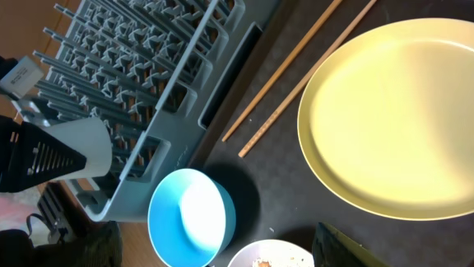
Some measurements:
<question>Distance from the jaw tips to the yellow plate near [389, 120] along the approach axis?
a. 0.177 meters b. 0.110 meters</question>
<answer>a</answer>
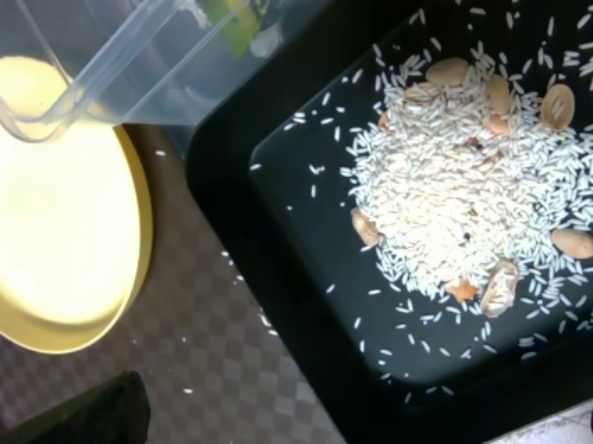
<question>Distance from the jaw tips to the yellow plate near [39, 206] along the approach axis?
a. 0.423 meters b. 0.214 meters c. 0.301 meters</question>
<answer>b</answer>
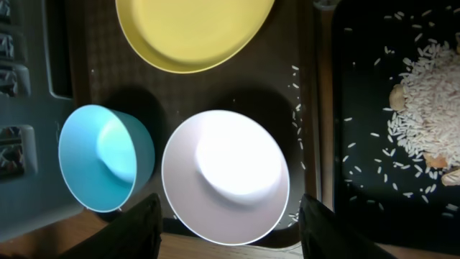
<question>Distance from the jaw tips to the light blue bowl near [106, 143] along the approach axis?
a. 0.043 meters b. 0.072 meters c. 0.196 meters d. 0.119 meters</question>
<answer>c</answer>
